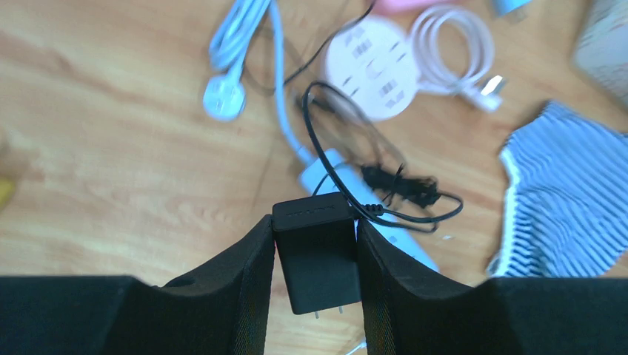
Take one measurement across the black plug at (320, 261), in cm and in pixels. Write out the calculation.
Actual size ≈ 5.2 cm
Edge pixels: (308, 198), (330, 307)
Size in the image = √((330 - 308)² + (307 - 198)²) = 111 px
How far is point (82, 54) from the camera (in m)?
0.261
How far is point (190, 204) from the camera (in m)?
0.287
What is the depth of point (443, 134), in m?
0.372
